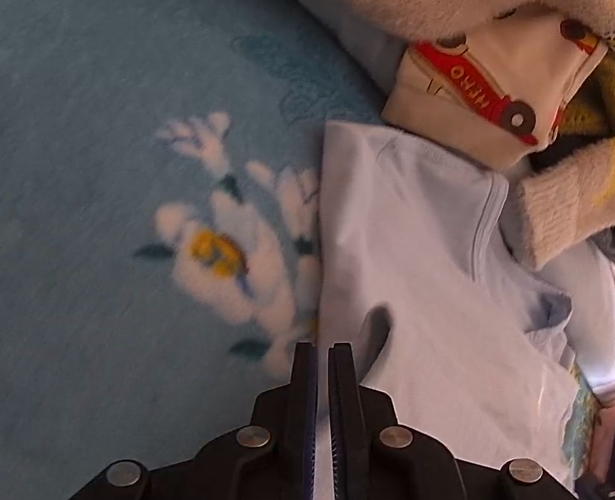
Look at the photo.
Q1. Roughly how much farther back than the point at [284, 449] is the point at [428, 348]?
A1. Roughly 141 mm

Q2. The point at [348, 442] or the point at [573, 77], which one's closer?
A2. The point at [348, 442]

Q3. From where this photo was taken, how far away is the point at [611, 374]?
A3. Roughly 443 mm

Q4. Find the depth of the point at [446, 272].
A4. Roughly 242 mm

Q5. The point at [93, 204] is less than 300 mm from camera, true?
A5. Yes

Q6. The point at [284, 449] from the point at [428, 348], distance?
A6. Roughly 158 mm

